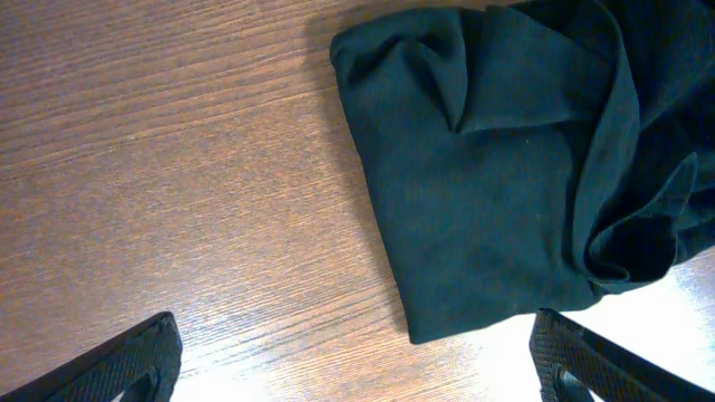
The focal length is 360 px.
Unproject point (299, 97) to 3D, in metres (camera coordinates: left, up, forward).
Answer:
(0.036, 0.064, 0.223)

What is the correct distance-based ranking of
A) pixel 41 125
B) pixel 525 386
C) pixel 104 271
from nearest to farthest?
pixel 41 125
pixel 104 271
pixel 525 386

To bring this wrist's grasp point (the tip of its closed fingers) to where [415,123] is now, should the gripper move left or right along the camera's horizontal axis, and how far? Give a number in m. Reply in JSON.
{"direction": "right", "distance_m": 0.035}

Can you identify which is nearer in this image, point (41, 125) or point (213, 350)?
point (41, 125)

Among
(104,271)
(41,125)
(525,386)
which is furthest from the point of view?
(525,386)

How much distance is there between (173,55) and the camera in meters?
0.212

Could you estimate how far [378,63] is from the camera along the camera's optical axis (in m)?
0.209

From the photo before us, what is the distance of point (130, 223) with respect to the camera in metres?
0.230

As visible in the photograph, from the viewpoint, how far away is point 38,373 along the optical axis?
0.805 feet

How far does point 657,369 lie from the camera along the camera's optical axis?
0.063 meters

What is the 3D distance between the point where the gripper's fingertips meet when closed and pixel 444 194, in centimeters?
14.7

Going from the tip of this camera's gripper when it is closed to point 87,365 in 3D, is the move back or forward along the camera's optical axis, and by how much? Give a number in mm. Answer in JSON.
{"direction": "back", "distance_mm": 30}

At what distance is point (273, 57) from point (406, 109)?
0.282 feet

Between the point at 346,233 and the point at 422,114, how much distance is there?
0.091 metres

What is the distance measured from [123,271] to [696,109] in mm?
385

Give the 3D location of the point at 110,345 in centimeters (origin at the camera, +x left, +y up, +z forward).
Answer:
(5.0, -2.9, 7.3)

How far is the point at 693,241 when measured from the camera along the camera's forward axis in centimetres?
25.3

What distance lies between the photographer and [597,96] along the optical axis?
0.719ft

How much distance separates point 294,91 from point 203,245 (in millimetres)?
115

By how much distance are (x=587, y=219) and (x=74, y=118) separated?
0.325 metres

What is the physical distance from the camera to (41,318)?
0.238m

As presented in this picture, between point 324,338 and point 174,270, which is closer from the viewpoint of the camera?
point 174,270

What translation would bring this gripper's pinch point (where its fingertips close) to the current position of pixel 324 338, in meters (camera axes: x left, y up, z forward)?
(0.023, -0.064, 0.164)

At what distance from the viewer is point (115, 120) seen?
0.216 m

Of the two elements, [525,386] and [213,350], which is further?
[525,386]

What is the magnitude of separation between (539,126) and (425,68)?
0.268ft

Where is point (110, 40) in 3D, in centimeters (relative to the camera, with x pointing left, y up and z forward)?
(14.3, 9.3, 20.7)
